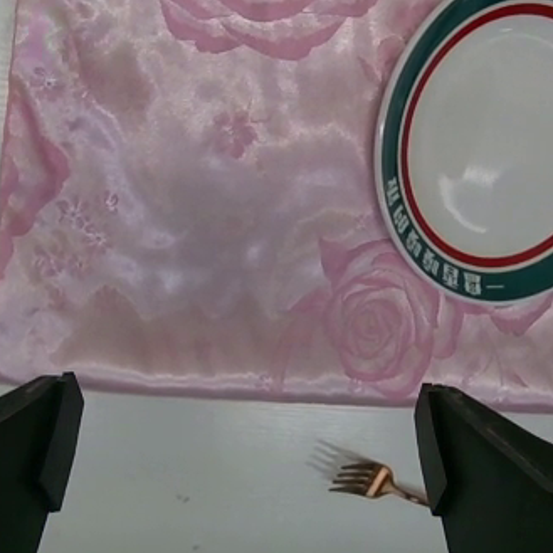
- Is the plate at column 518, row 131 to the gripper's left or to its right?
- right
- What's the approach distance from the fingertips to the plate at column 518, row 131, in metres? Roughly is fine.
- 0.27 metres
